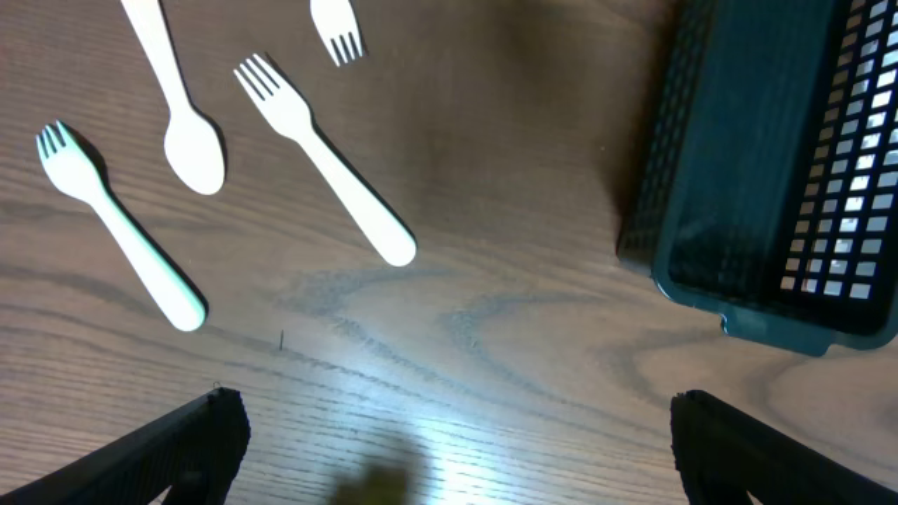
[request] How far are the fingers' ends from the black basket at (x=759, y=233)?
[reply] 11.6 inches
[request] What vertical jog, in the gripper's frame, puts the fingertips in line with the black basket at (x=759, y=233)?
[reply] down by 1.9 inches
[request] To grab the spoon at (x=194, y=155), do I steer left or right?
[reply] left
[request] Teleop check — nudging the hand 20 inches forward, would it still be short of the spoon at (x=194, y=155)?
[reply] nope
